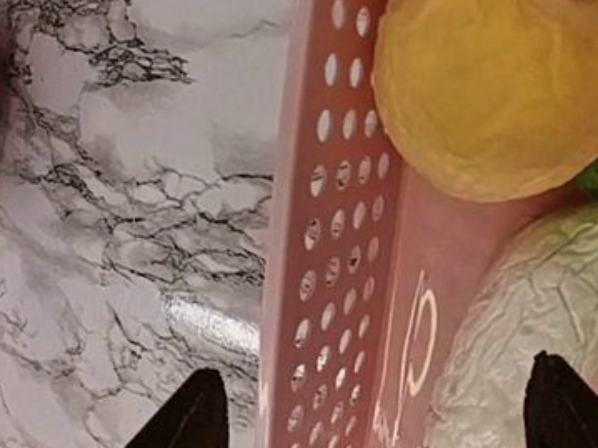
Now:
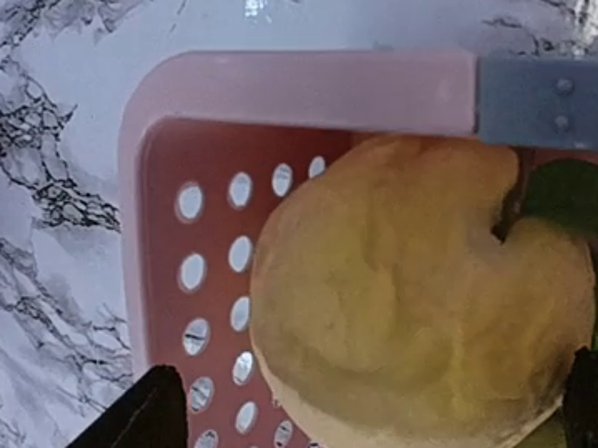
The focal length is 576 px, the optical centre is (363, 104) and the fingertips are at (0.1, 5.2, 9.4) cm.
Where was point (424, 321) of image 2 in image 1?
[536, 21]
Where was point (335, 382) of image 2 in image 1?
[467, 63]
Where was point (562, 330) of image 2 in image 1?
out of view
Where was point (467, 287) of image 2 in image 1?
[560, 5]
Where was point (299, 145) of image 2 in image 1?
out of view
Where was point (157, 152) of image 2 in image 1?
out of view
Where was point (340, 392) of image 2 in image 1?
[469, 73]
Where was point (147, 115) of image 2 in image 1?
out of view
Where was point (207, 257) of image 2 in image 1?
[346, 10]
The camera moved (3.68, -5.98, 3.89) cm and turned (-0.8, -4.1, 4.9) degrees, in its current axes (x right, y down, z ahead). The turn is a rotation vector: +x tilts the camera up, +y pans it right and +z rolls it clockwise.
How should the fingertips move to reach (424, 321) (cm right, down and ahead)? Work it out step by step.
Same point in image 1: (536, 21)
Lens distortion: noticeable, but triangulation still works here
Corrected for the turn = (536, 21) rotated by (0.8, 4.1, -4.9) degrees = (574, -6)
Parallax in y = -6 - 321 = -327 px
Pixels from centre = -6 - 104 = -110 px
Depth = (focal length * move down - pixels from centre * move ahead) / parallax = (576 * (-5.98) - (-110) * 3.89) / (-327) = (-3444.48 - (-427.9)) / (-327) = -3016.58 / (-327) = 9.2 cm
Right of the camera = (x - centre x) * depth / focal length = (424 - 363) * 9.2 / 576 = 1.0 cm
Down from the camera = (y - centre y) * depth / focal length = (321 - 104) * 9.2 / 576 = 3.5 cm
Offset = (right, down, depth) - fingertips = (1.0, 3.5, 9.2) - (0.1, 5.2, 9.4) = (0.9, -1.7, -0.2) cm
Would closing now pinch that exact spot? maybe
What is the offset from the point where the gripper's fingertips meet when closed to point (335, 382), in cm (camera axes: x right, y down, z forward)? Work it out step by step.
Same point in image 1: (467, 63)
Lens distortion: noticeable, but triangulation still works here
Corrected for the turn = (467, 63) rotated by (0.8, 4.1, -4.9) degrees = (506, 44)
Parallax in y = 44 - 382 = -338 px
Pixels from centre = 44 - 104 = -60 px
Depth = (focal length * move down - pixels from centre * move ahead) / parallax = (576 * (-5.98) - (-60) * 3.89) / (-338) = (-3444.48 - (-233.4)) / (-338) = -3211.08 / (-338) = 9.5 cm
Right of the camera: about -0.5 cm
Down from the camera: about 5.0 cm
Offset = (right, down, depth) - fingertips = (-0.5, 5.0, 9.5) - (0.1, 5.2, 9.4) = (-0.6, -0.2, 0.1) cm
Would closing now pinch that exact spot? yes
